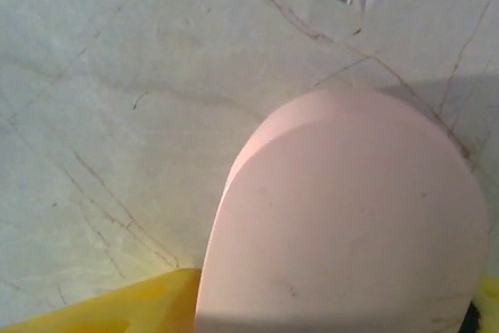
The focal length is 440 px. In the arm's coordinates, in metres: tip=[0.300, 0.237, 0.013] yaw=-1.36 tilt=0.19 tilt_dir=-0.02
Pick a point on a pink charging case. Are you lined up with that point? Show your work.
Pink charging case: at (342, 226)
Where the gripper would land: (321, 293)
Error right in the picture ≈ 0.003 m
Error up in the picture ≈ 0.027 m
Picture right, in the arm's axes = (cos(yaw), sin(yaw)) = (cos(-1.36), sin(-1.36)) = (0.209, -0.978)
Picture up, in the arm's axes = (-sin(yaw), cos(yaw)) = (0.978, 0.209)
Move = error right × picture right + error up × picture up = 0.003 × (0.209, -0.978) + 0.027 × (0.978, 0.209) = (0.027, 0.003) m
Target = tip + move = (0.300, 0.237) + (0.027, 0.003) = (0.327, 0.240) m
Length of the move = √(0.027² + 0.003²) = 0.027 m
Lined up (within 0.02 m)? 0.027 ≥ 0.02, so no
